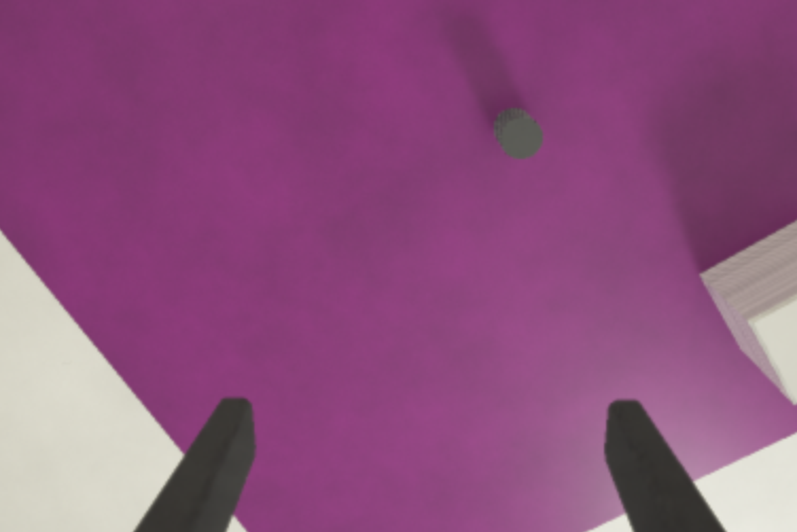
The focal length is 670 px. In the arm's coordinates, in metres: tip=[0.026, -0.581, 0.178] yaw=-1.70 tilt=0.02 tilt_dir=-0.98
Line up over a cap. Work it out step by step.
Cap: at (518, 134)
Spot straight below the gripper: (421, 165)
Error right in the image ≈ 0.041 m
Error up in the image ≈ 0.020 m
Image right, in the arm's axes = (cos(yaw), sin(yaw)) = (cos(-1.70), sin(-1.70)) = (-0.129, -0.992)
Image up, in the arm's axes = (-sin(yaw), cos(yaw)) = (0.992, -0.129)
Move = error right × image right + error up × image up = 0.041 × (-0.129, -0.992) + 0.020 × (0.992, -0.129) = (0.015, -0.043) m
Target = tip + move = (0.026, -0.581) + (0.015, -0.043) = (0.041, -0.624) m
Distance to move = √(0.015² + (-0.043)²) = 0.046 m
Lined up before moving (within 0.02 m)? 0.046 ≥ 0.02, so no
